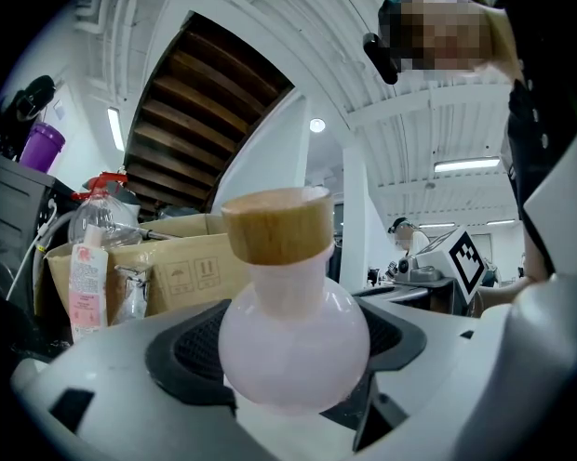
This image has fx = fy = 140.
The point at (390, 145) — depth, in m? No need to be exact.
Estimated at 1.7 meters.

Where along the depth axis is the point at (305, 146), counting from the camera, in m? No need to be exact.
1.0 meters or so.

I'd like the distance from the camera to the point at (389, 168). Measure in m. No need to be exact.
Estimated at 2.2 meters.

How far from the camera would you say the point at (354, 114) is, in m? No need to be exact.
Depth: 1.3 meters.

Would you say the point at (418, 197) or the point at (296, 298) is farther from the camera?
My answer is the point at (418, 197).

